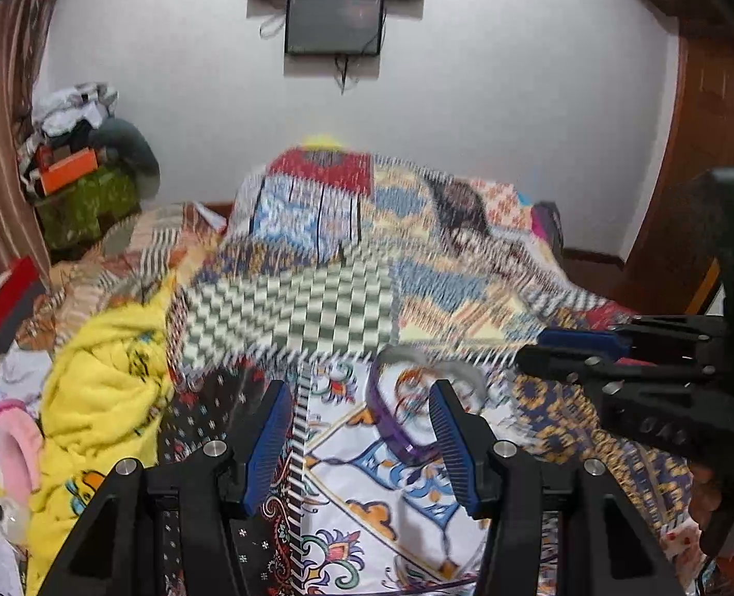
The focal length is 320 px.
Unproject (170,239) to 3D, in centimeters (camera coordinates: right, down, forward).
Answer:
(-58.7, -18.1, 81.0)

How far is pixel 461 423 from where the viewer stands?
8.6cm

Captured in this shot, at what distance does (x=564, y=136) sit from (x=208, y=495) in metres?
1.894

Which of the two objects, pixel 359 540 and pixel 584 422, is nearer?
pixel 359 540

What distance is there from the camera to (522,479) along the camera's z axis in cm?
5.9

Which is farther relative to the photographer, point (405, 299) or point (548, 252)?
point (548, 252)

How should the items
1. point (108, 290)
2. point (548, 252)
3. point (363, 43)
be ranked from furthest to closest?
point (363, 43) > point (548, 252) > point (108, 290)

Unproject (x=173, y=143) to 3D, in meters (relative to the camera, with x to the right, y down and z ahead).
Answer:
(-0.949, -0.774, 1.220)

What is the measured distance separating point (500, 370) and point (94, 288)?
33.03 inches

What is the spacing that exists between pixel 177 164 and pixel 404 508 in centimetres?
169.6

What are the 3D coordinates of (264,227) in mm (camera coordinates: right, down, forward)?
(-182, -125, 533)

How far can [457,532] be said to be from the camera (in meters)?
0.167

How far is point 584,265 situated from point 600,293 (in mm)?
300

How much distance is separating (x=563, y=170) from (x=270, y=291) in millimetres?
1758

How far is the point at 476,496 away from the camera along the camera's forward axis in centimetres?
6.0

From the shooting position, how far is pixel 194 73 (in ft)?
3.361

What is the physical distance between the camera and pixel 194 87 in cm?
106.8

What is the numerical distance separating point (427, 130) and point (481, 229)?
0.880 meters

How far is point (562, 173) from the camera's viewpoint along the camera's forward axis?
1433mm

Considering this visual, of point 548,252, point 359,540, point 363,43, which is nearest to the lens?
point 359,540

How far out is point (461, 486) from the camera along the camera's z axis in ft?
0.225

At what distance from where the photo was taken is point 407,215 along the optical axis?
2.200ft
